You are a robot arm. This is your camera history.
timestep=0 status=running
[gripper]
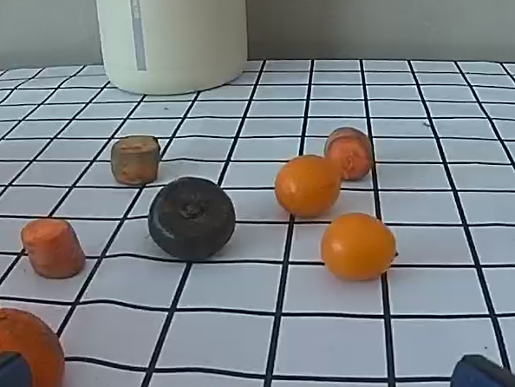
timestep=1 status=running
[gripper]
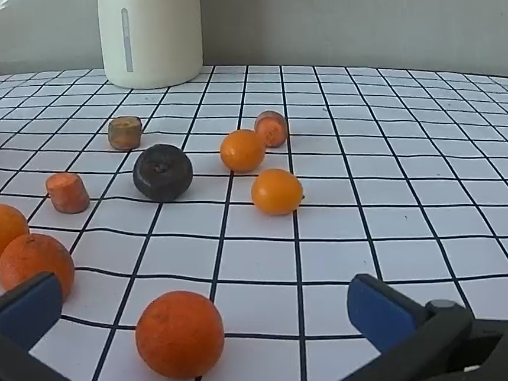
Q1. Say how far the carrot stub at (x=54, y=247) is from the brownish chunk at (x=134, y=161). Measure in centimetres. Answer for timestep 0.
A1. Estimated: 10.3 cm.

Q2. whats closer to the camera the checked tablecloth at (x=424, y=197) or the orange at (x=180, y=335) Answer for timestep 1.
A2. I'd say the orange.

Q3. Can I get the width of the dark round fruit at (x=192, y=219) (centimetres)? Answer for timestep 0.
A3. About 4.3 cm.

